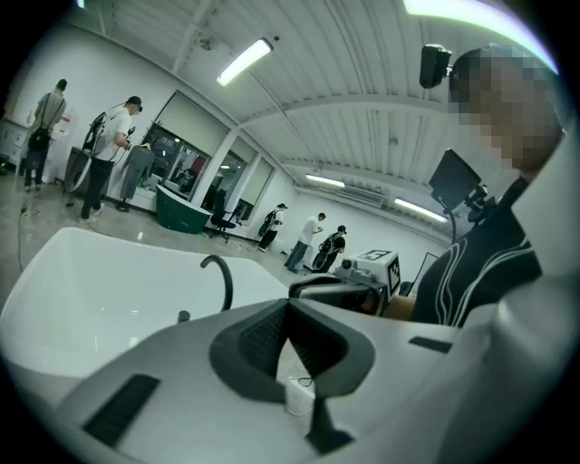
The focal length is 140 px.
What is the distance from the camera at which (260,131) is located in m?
2.687

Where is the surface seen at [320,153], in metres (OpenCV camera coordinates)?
(0.693, -1.690, 2.658)

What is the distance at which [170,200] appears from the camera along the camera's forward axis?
1774 millimetres

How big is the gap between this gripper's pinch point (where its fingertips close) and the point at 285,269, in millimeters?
3182

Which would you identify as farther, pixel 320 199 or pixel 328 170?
pixel 320 199

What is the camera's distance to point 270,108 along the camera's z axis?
1868 mm

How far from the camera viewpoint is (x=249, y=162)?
10.816 ft

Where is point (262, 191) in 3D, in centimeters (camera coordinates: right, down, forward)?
(-76.8, -121.0, 394.8)

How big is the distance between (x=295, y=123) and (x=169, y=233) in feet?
9.393

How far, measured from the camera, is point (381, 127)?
1313mm

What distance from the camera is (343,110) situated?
4.459 ft

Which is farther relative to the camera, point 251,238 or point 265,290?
point 251,238

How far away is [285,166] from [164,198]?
303.9cm

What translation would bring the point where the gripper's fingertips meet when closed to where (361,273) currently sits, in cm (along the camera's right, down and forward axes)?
(9.4, 0.4, 6.3)

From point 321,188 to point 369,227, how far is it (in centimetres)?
186.5

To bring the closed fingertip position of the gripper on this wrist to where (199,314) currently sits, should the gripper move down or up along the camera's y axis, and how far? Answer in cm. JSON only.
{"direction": "down", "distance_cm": 51.7}

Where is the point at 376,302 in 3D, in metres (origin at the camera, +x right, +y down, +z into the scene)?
(0.110, 0.088, 0.142)

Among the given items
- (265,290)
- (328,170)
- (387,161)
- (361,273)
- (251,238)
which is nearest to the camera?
(361,273)

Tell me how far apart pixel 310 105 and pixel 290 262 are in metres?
3.116

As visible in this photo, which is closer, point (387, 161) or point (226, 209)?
point (387, 161)

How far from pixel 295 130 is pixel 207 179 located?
2.048 metres

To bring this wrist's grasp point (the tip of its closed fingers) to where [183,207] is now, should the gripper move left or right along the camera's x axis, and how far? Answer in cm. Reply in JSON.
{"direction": "left", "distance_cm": 178.3}

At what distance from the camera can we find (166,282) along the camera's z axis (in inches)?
24.36

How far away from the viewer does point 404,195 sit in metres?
2.331

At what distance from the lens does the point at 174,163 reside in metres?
2.115

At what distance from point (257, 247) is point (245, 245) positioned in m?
0.480

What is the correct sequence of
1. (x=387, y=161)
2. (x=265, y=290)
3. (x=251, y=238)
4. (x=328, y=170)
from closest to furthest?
(x=265, y=290)
(x=387, y=161)
(x=328, y=170)
(x=251, y=238)
